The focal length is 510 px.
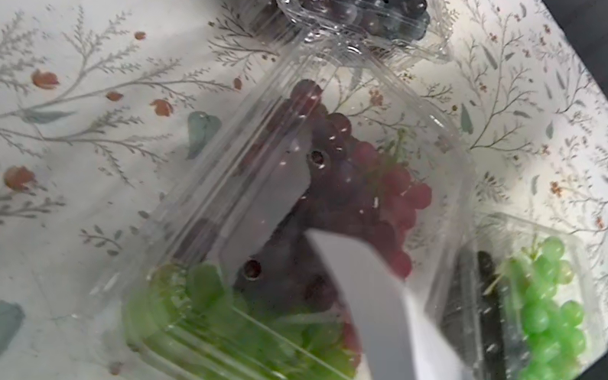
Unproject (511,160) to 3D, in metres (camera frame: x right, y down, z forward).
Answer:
(0.210, -0.025, 0.498)

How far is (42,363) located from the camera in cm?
28.0

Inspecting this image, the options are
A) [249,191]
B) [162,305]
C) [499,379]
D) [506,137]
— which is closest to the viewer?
[162,305]

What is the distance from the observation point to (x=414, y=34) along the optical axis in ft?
1.25

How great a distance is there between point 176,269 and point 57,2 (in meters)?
0.17

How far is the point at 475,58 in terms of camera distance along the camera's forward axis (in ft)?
1.74

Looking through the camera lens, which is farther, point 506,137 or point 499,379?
point 506,137

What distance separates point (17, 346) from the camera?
279 millimetres

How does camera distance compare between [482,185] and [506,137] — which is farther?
[506,137]

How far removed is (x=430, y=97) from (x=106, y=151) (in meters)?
0.27

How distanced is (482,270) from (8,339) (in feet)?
0.87

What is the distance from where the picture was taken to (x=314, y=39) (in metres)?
0.34

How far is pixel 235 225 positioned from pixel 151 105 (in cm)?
10.4

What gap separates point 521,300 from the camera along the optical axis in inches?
14.43

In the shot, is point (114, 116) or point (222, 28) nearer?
point (114, 116)

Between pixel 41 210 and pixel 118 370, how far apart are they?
81mm

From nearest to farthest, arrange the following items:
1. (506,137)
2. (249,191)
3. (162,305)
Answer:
(162,305) < (249,191) < (506,137)

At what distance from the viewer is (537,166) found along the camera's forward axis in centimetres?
51.5

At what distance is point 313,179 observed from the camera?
0.30m

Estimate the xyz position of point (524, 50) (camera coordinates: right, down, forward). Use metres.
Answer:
(0.271, -0.162, 0.590)

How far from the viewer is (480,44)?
54.9 cm

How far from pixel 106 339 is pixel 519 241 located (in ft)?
0.89

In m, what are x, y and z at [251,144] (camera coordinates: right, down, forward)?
(-0.024, -0.023, 0.297)
